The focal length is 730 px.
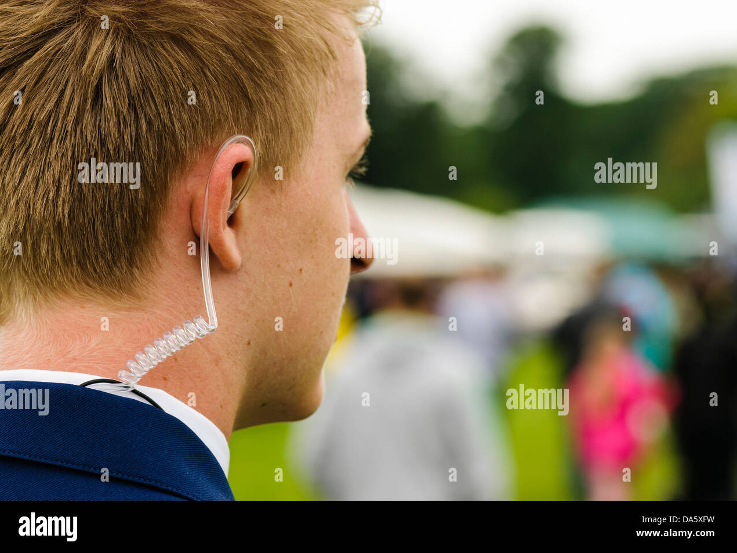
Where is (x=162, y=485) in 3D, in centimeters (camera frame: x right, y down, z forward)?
(-33, 34, 118)

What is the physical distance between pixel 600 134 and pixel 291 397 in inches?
2554

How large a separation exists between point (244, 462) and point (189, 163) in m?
8.76

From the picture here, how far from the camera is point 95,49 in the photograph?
1.32 m

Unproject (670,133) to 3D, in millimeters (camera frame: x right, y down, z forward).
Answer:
(23737, -11231, 57910)

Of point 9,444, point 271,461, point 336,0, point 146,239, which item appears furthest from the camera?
point 271,461

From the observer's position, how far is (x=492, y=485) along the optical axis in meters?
4.56

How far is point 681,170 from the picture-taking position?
177ft

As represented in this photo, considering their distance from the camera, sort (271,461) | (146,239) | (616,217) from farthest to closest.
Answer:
(616,217) → (271,461) → (146,239)

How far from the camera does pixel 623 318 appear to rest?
7445 millimetres

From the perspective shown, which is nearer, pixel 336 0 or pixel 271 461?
pixel 336 0

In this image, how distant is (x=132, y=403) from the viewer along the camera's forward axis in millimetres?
1221

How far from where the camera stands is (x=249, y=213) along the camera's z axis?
4.58ft

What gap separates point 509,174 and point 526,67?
975 centimetres

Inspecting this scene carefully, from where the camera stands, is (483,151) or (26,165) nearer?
(26,165)

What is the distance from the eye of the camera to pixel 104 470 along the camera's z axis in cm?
115

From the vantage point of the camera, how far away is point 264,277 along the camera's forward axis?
1.44m

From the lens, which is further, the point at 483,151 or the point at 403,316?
the point at 483,151

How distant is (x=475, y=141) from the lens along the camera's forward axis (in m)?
55.1

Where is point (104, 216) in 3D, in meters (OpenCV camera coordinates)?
(-0.48, -0.11, 1.33)

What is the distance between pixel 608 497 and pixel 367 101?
603 cm

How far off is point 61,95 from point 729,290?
7633 millimetres

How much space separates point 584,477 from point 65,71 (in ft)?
22.8
